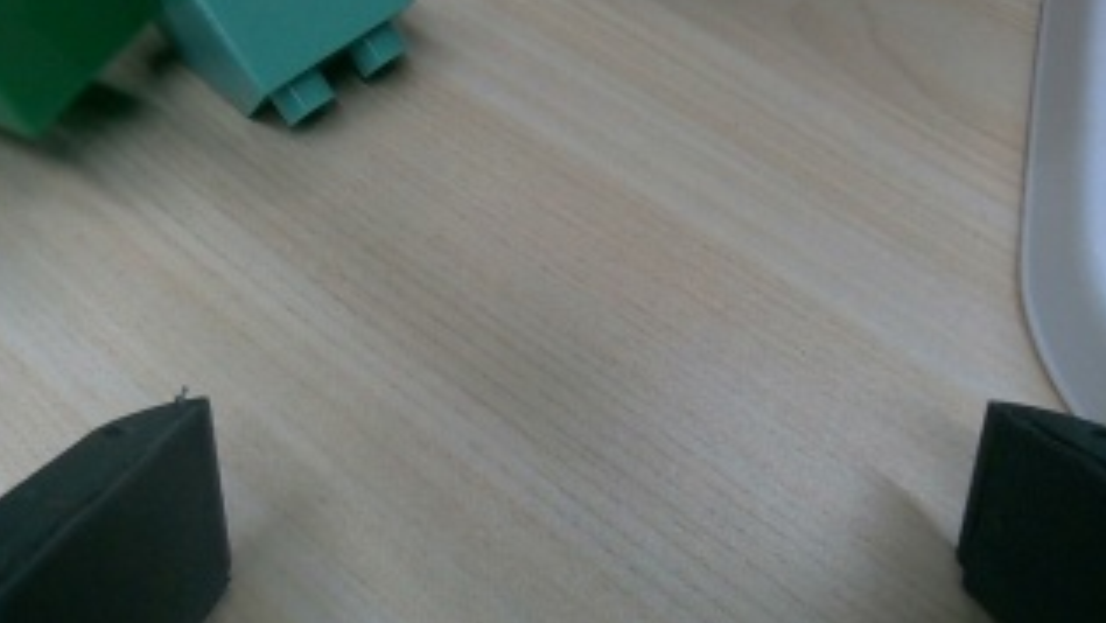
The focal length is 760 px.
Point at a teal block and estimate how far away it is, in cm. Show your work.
Pixel: (271, 15)
Edge pixels: (173, 40), (400, 40)
Span in pixels = 400 − 173 = 227 px
Actual span ≈ 3.8 cm
Distance from the camera = focal length × actual span / span in pixels = 760 × 3.8 / 227 = 12.7 cm
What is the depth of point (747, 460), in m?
0.10
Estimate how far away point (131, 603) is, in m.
0.07
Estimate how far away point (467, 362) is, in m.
0.11
